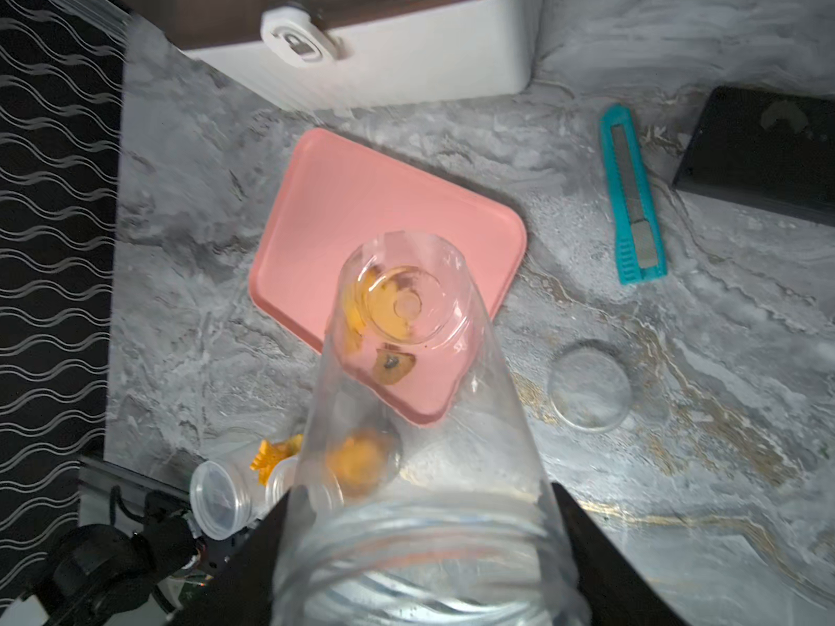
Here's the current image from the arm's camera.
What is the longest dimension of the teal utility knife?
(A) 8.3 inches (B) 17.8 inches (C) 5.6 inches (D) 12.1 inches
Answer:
(C)
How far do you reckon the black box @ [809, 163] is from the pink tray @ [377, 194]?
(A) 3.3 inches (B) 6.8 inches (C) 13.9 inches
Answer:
(C)
